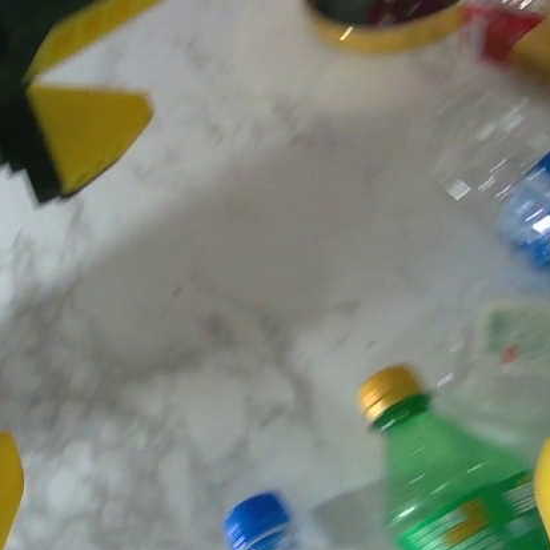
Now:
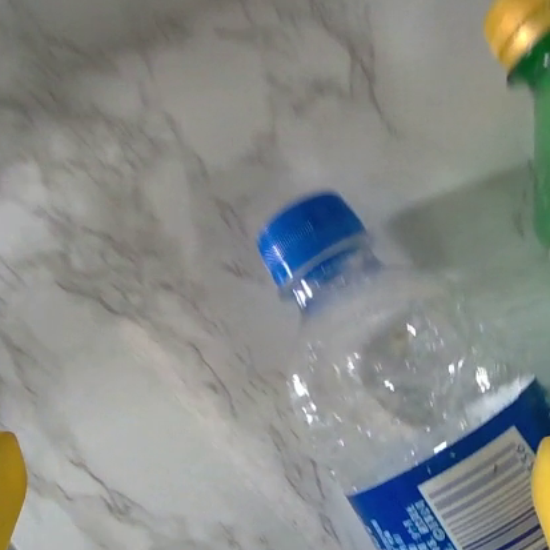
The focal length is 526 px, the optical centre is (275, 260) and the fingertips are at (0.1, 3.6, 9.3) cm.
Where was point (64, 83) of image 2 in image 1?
[116, 388]
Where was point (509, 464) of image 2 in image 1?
out of view
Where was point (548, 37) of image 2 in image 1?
[388, 411]
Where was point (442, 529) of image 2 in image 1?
out of view
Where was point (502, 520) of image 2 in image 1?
out of view
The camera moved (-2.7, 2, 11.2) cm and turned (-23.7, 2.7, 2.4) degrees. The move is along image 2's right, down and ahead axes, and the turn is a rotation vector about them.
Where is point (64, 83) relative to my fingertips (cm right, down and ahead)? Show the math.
Match in image 1: (116, 388)
Lens distortion: small
Without the rotation = (116, 388) rotated by (23.7, -2.7, -2.4) degrees = (92, 174)
Shift in y = 174 - 83 = 91 px
Pixels from centre = 174 - 260 = -86 px
Depth = (focal length * move down - pixels from centre * move ahead) / shift = (526 * 2 - (-86) * 11.2) / 91 = (1052 - (-963.2)) / 91 = 2015.2 / 91 = 22.1 cm
Right of the camera = (x - centre x) * depth / focal length = (64 - 275) * 22.1 / 526 = -8.9 cm
Down from the camera = (y - centre y) * depth / focal length = (83 - 260) * 22.1 / 526 = -7.4 cm
From the fingertips = (right, down, depth) - fingertips = (-8.9, -7.4, 22.1) - (0.1, 3.6, 9.3) = (-9.0, -11.0, 12.8) cm
If I closed now, would that point be between the fingertips? no
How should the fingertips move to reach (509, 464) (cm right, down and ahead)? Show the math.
Match in image 1: out of view, so can't triangulate
Depth: about 10.7 cm
Right of the camera = (x - centre x) * depth / focal length = (509 - 275) * 10.7 / 526 = 4.8 cm
Down from the camera = (y - centre y) * depth / focal length = (464 - 260) * 10.7 / 526 = 4.1 cm
From the fingertips = (right, down, depth) - fingertips = (4.8, 4.1, 10.7) - (0.1, 3.6, 9.3) = (4.7, 0.5, 1.4) cm
If I closed now, would that point be between the fingertips? maybe
